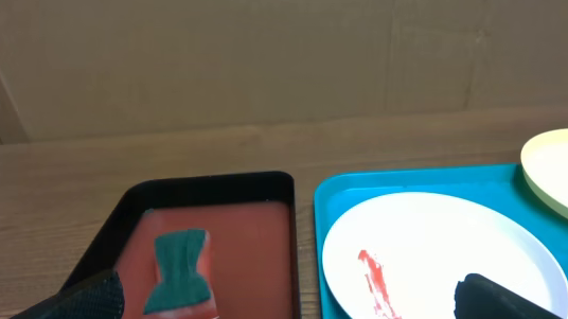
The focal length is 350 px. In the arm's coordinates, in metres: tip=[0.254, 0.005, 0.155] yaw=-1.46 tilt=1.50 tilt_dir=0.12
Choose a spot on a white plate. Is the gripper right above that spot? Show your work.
White plate: pixel (448, 262)
Spot straight below the gripper: below the image
Gap right in the image ≈ 0.132 m
Gap up in the image ≈ 0.158 m
Image right, in the arm's axes = (cos(yaw), sin(yaw)) = (cos(-1.46), sin(-1.46)) = (0.111, -0.994)
Image up, in the arm's axes = (-sin(yaw), cos(yaw)) = (0.994, 0.111)
Move = gap right × image right + gap up × image up = 0.132 × (0.111, -0.994) + 0.158 × (0.994, 0.111) = (0.172, -0.114) m
New position = tip + move = (0.254, 0.005) + (0.172, -0.114) = (0.426, -0.109) m
Length of the move = √(0.172² + (-0.114)²) = 0.206 m
Lined up (within 0.02 m)? 0.206 ≥ 0.02, so no
